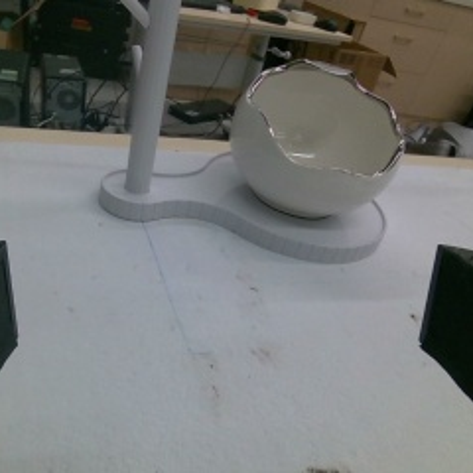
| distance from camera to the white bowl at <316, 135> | 40.2 cm. |
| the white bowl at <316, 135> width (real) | 13.1 cm. |
